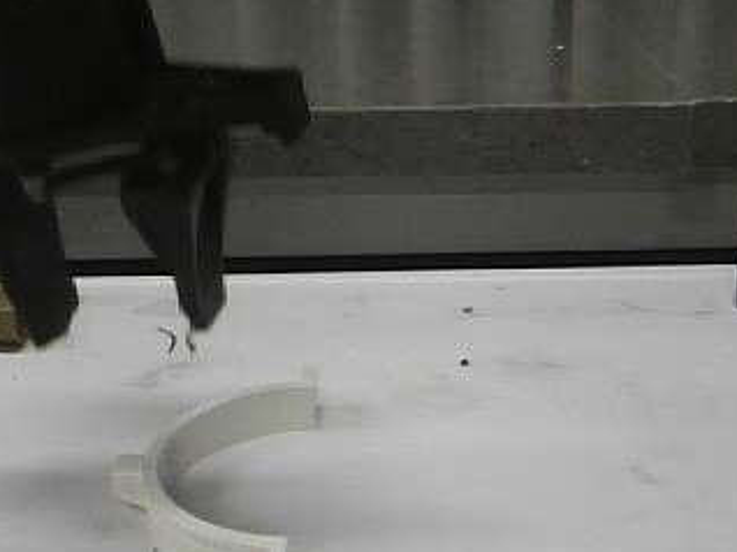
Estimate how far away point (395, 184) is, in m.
0.644
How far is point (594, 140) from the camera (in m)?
0.620
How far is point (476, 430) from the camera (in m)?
0.489
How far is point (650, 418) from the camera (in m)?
0.494
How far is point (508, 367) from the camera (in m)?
0.546
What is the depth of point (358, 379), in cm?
53.9
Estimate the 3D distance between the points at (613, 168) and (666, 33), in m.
0.737
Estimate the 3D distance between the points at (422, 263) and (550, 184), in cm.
8.6
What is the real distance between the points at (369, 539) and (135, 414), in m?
0.145
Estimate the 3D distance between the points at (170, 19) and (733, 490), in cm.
99.1
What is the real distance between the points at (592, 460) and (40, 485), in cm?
22.1
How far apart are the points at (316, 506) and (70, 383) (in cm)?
16.4
